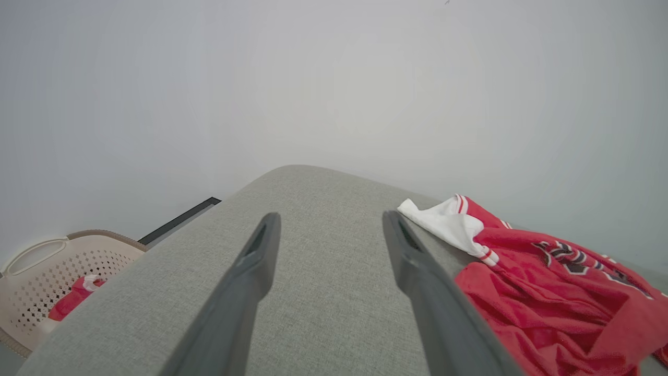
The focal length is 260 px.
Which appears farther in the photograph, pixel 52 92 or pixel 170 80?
pixel 170 80

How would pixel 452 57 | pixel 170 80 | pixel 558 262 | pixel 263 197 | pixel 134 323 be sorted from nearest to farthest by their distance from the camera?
pixel 134 323, pixel 558 262, pixel 263 197, pixel 452 57, pixel 170 80

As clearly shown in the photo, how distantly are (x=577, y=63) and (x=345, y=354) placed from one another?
62.6 cm

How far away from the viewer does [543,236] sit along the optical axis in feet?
0.994

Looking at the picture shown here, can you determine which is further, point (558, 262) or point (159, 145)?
point (159, 145)

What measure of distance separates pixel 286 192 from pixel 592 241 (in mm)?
707

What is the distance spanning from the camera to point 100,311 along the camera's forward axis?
0.228 m

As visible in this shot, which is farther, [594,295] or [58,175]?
[58,175]

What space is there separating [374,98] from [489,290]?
46.0 centimetres

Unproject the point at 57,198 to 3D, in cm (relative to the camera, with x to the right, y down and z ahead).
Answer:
(-57.7, 3.6, 51.1)

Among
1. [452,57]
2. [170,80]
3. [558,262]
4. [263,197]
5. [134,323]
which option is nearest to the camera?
[134,323]

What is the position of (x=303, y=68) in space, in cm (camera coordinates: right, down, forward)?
(-7.0, -27.2, 61.9)

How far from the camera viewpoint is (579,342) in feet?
0.681

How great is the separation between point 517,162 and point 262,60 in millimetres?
649

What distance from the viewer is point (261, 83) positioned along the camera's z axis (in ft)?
2.206

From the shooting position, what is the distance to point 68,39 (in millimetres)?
453

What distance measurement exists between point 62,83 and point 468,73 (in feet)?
2.625

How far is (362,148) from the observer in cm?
64.9

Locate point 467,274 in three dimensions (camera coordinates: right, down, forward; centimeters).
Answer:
(14.3, 10.0, 26.9)

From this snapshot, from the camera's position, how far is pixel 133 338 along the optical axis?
0.209 m

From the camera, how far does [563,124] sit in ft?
1.639

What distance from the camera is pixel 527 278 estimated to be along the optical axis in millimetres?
269

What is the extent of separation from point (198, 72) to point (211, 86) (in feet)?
0.200
